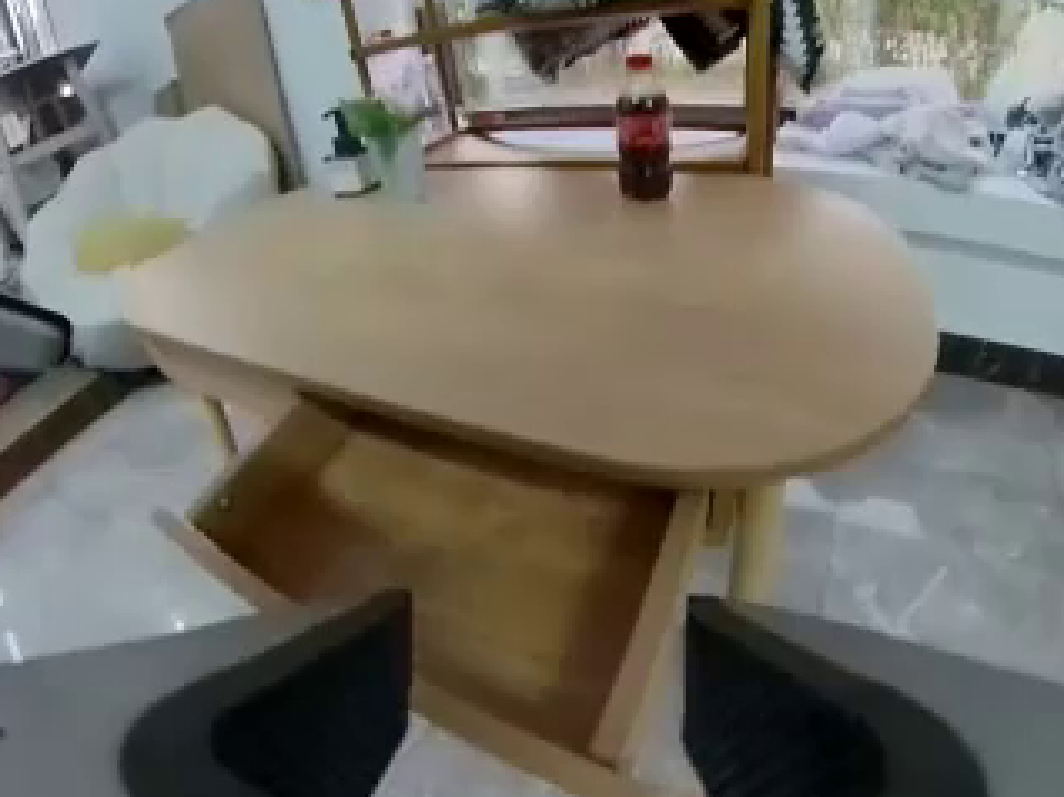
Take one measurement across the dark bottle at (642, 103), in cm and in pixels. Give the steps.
True size ≈ 16.4 cm
Edge pixels: (642, 48), (642, 199)
Size in pixels = 199 - 48 = 151 px
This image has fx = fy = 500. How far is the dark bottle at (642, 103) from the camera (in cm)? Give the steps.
Depth = focal length · true size / size in pixels = 500 · 16.4 / 151 = 54.3 cm
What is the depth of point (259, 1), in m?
1.134
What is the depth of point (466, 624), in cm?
30.9
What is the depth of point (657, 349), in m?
0.336
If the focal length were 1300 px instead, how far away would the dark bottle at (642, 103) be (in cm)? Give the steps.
Depth = focal length · true size / size in pixels = 1300 · 16.4 / 151 = 141.2 cm
